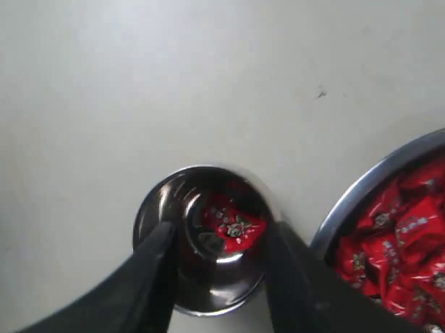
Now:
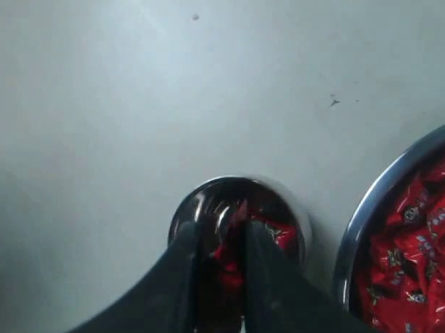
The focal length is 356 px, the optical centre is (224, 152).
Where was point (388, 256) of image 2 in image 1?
[353, 260]
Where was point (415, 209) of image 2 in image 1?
[387, 214]
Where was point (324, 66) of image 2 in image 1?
[315, 55]
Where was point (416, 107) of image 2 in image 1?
[400, 111]
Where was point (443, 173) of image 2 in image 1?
[419, 182]
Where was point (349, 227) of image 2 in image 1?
[321, 227]
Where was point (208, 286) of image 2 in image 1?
moved
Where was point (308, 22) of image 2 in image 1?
[306, 5]
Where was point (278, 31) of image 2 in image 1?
[273, 10]
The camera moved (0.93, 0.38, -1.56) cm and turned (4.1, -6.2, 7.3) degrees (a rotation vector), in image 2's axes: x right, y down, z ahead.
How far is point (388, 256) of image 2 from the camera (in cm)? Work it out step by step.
In image 1: (353, 260)
Lens distortion: small
Corrected for the turn = (353, 260) rotated by (-4.1, 6.2, -7.3) degrees = (418, 273)
Shift in x = 418 - 388 = 30 px
Pixels from centre = 418 - 224 = 194 px
Depth = (focal length · move right - pixels from centre · move ahead) / shift = (356 · 0.93 - 194 · (-1.56)) / 30 = (331.08 - (-302.64)) / 30 = 633.72 / 30 = 21.1 cm
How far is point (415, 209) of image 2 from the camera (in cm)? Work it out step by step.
In image 1: (387, 214)
Lens distortion: small
Corrected for the turn = (387, 214) rotated by (-4.1, 6.2, -7.3) degrees = (448, 220)
Shift in x = 448 - 415 = 33 px
Pixels from centre = 448 - 224 = 224 px
Depth = (focal length · move right - pixels from centre · move ahead) / shift = (356 · 0.93 - 224 · (-1.56)) / 33 = (331.08 - (-349.44)) / 33 = 680.52 / 33 = 20.6 cm
